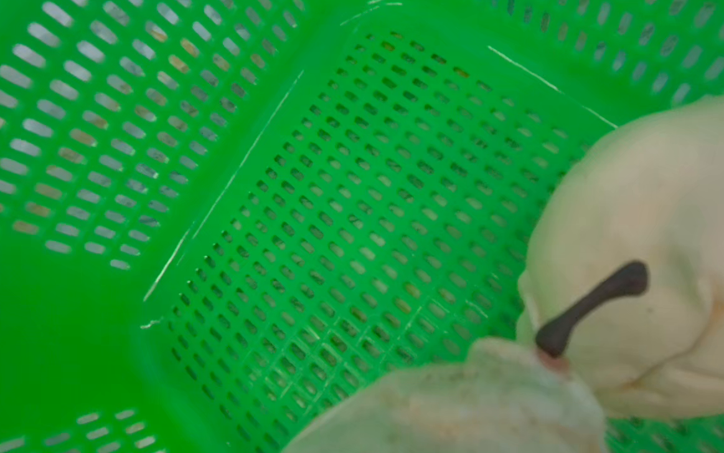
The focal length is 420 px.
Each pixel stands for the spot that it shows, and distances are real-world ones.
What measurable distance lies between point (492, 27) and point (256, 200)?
12.1 cm

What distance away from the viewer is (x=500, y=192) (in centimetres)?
16.3

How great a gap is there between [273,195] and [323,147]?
30 millimetres

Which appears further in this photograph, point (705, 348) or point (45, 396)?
point (45, 396)

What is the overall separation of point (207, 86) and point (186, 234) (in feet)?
0.205

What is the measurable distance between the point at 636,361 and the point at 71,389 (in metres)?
0.187

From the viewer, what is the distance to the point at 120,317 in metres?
0.184

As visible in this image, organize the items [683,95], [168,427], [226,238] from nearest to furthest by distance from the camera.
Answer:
[683,95]
[168,427]
[226,238]

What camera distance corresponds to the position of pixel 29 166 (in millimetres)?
147

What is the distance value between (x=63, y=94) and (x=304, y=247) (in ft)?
0.314

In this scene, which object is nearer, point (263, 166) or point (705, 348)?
point (705, 348)

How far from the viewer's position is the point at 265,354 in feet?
0.571

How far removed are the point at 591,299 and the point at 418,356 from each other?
0.271 ft

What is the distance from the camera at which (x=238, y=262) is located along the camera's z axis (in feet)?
0.614

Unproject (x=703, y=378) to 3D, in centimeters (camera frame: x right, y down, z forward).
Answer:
(7.6, 3.2, 8.7)

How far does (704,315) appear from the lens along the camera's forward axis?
0.277ft

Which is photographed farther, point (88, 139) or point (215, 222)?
point (215, 222)

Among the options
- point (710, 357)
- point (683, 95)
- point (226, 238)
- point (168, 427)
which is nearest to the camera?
point (710, 357)

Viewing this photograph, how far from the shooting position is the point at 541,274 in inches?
4.35

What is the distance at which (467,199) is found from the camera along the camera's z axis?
0.548 feet

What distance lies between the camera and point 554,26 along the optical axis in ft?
0.502

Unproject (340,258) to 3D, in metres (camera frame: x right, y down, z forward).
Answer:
(-0.008, 0.013, 0.174)

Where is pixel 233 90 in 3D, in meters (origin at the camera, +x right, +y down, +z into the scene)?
(-0.054, -0.053, 0.183)
